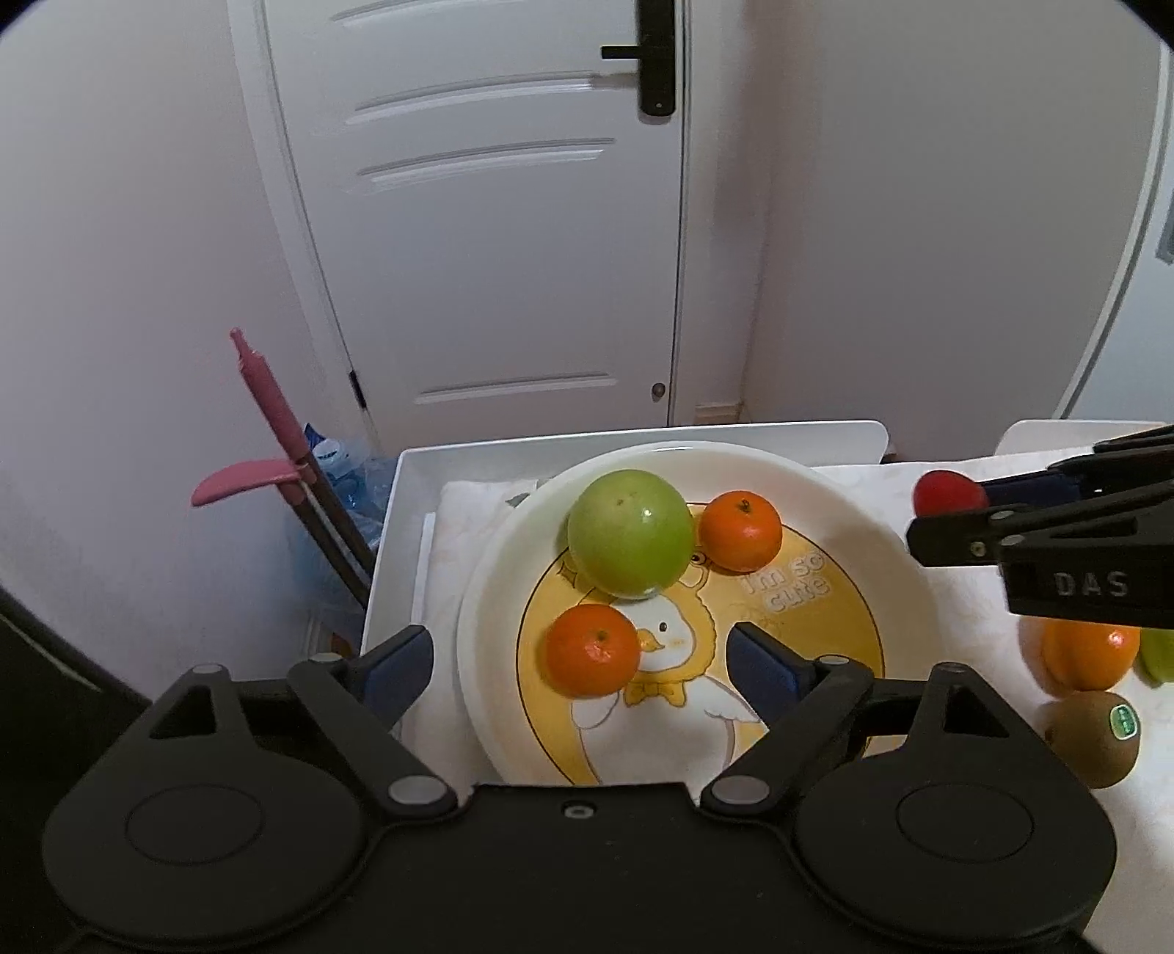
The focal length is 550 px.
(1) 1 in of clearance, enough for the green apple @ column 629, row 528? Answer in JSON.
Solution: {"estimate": false}
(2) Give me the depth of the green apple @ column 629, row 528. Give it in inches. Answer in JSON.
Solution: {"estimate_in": 8.4}
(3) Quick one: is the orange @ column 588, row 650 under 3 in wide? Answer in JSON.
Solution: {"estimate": true}
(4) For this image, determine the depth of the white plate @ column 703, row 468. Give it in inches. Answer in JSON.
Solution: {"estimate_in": 10.6}
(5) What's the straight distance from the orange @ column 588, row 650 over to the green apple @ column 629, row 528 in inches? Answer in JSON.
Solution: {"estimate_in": 2.0}
